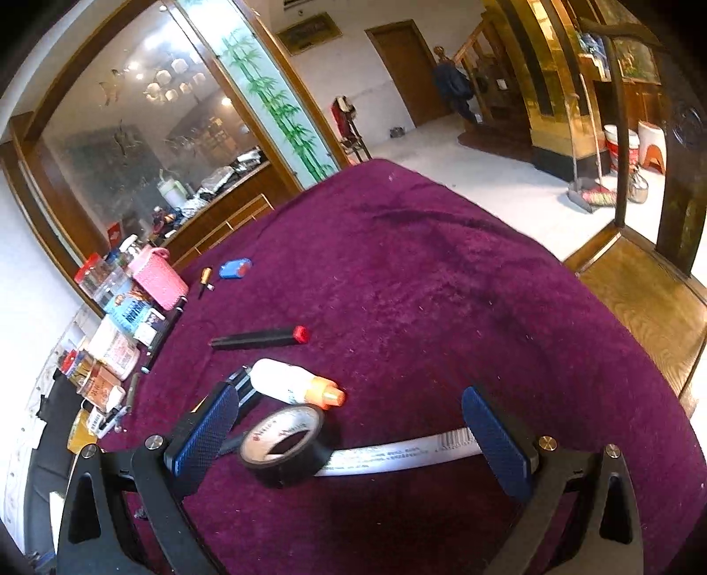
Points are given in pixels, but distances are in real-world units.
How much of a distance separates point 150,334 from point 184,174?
40.64 inches

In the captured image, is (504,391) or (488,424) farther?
(504,391)

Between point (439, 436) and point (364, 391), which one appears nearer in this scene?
point (439, 436)

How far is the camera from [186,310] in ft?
1.49

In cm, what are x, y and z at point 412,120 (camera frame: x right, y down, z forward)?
(107.6, -315.0, 376.4)

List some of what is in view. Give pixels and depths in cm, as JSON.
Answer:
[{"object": "orange cap", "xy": [322, 392], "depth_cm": 16.3}, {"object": "flat white marker", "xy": [398, 454], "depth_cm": 11.8}, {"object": "red cap", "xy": [300, 335], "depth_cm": 22.3}]

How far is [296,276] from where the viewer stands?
1.066 feet

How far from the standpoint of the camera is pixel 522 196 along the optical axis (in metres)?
1.42

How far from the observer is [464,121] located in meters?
2.48

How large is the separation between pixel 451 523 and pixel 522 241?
0.649 feet

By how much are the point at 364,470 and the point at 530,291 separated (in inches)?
5.78

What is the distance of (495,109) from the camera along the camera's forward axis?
206.6 centimetres

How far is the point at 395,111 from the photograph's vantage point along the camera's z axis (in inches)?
142.65

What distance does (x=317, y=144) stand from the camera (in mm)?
1141

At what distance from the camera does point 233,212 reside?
1.09 meters

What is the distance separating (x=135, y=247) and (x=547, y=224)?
5.733 feet

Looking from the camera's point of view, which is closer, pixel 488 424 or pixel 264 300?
pixel 488 424

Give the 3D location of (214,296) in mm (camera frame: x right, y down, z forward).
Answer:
(-229, -14, 422)
